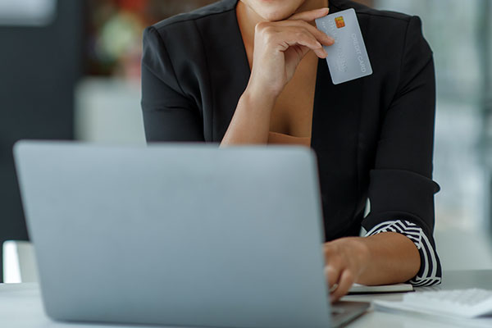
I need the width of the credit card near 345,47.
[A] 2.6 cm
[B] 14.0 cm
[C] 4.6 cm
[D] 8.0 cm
C

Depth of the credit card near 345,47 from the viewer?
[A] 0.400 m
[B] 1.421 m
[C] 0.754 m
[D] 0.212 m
B

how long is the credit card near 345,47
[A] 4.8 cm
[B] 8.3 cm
B

